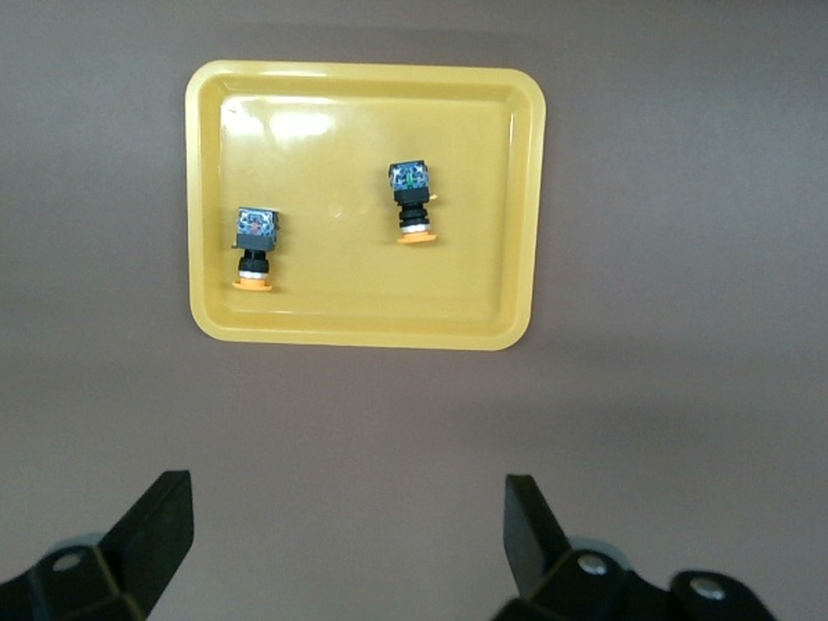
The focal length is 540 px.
Query: What lateral offset separates the yellow tray at [300, 140] from the gripper's fingertips? Reply in plain English.
Result: With respect to the gripper tips, the lateral displacement of the yellow tray at [300, 140] is 73 millimetres left.
Query: As viewed from the wrist camera, by how much is the yellow tray at [300, 140] above or below the gripper's line? Reply in plain English.
Result: In the wrist camera image, the vertical offset of the yellow tray at [300, 140] from the gripper's pointing line is 165 millimetres up.
Query: How far does the hand need to go straight ahead to be even with the yellow tray at [300, 140]? Reply in plain English.
Result: In the gripper's forward direction, the gap from the tips to the yellow tray at [300, 140] measures 385 millimetres.
